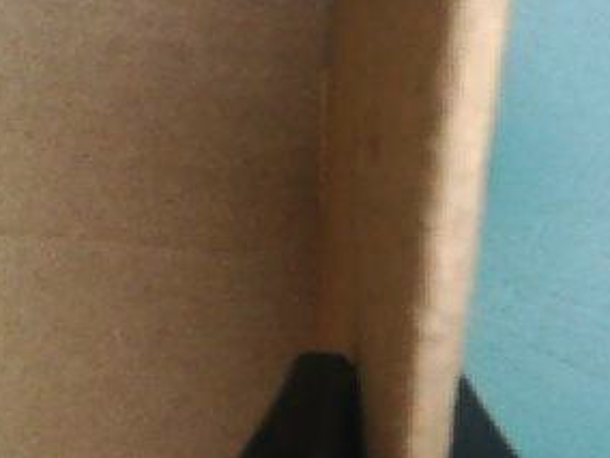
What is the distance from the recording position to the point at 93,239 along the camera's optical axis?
0.549ft

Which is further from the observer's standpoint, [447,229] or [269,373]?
[269,373]

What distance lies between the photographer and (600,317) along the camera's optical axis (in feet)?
0.632

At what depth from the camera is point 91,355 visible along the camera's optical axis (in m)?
0.174

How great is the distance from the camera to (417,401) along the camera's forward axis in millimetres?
85

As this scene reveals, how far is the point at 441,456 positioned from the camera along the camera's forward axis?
3.44 inches

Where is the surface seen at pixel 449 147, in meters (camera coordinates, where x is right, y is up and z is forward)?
(0.010, 0.006, 0.075)

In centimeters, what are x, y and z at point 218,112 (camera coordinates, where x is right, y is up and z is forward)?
(-1.3, 1.7, 15.9)

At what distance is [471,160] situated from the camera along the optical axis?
7.5cm

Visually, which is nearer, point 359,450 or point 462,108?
point 462,108

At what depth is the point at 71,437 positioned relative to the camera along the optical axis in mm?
179

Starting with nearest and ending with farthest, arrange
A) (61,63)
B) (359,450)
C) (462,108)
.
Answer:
1. (462,108)
2. (359,450)
3. (61,63)

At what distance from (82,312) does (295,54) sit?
5.4 centimetres

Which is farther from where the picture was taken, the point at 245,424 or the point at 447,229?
the point at 245,424

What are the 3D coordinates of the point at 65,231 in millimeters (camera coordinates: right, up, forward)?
(-37, 0, 167)

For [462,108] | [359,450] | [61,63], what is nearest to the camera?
[462,108]

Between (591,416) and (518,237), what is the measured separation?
3.7 cm

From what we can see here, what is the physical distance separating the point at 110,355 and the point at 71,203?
1.02 inches

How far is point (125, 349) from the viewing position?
17.3 centimetres

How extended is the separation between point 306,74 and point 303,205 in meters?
0.021

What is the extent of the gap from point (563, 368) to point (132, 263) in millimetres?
82

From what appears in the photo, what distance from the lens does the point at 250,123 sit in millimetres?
160

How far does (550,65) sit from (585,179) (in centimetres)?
2.2
